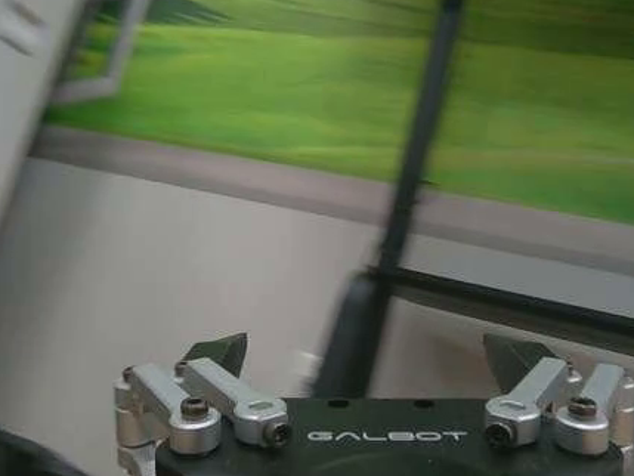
Is the spot at pixel [36, 95] less than 200 centimeters from the camera? Answer: yes
Is the spot at pixel [374, 231] less than 200 centimeters from the camera? Answer: yes
Is the spot at pixel [61, 327] less than 80 centimeters from the camera? Answer: no
Is the spot at pixel [95, 302] less than 300 centimeters from the camera? Answer: yes
Is the spot at pixel [621, 46] less than 150 centimeters from the camera? Answer: yes
Is the spot at pixel [288, 259] less than 190 centimeters from the camera? Answer: yes
